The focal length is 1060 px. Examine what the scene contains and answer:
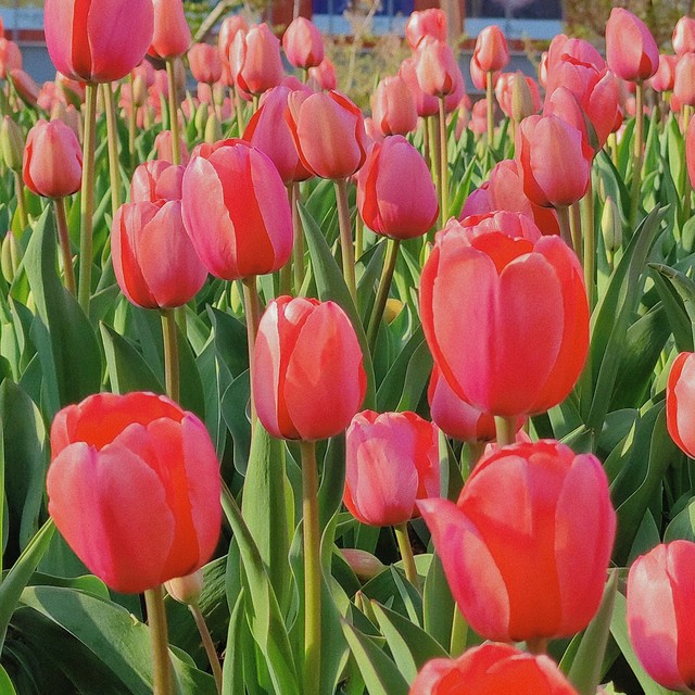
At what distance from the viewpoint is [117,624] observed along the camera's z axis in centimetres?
82

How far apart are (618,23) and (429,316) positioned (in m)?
1.47

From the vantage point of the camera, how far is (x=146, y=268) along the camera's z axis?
3.11ft

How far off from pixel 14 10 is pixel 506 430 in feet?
71.1

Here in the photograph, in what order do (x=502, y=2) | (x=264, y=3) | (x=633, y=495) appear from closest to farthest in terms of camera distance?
1. (x=633, y=495)
2. (x=264, y=3)
3. (x=502, y=2)

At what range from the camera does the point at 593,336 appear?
4.27 ft

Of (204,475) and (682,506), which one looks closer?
(204,475)

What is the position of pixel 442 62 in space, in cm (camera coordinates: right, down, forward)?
(18, -54, 201)

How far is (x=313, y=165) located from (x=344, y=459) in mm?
464

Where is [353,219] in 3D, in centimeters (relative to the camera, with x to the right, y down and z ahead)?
(1, -25, 205)

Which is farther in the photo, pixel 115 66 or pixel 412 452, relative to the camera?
pixel 115 66

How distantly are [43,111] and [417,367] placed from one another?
2.92 metres

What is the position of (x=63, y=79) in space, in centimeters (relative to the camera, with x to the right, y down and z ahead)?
(-86, -81, 320)

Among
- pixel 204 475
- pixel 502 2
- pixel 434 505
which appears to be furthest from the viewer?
pixel 502 2

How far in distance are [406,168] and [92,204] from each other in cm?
43

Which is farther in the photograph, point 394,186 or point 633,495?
point 394,186

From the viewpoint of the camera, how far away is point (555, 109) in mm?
1317

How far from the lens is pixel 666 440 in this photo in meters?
1.04

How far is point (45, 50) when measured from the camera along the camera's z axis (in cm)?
2038

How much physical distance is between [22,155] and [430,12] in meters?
1.33

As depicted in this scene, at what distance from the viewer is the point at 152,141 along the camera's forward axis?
3689 mm

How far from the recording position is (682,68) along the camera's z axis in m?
2.24

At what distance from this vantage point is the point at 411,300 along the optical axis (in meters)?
1.66
